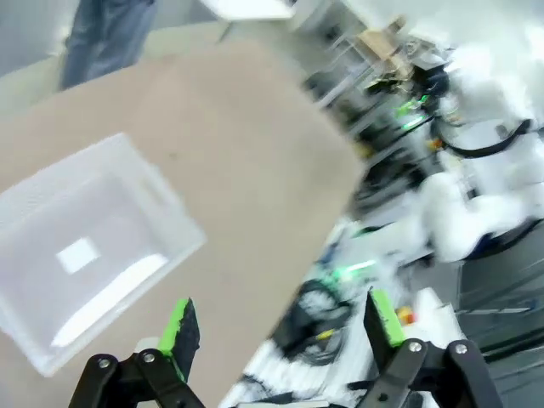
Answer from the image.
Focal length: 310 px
more distant: the basket seen at x=157, y=200 or point x=264, y=366	Point x=264, y=366.
foreground pick, point x=80, y=193 vs point x=299, y=310	Point x=80, y=193.
point x=301, y=168 camera distance	76 cm.
depth of point x=228, y=393	42 cm.
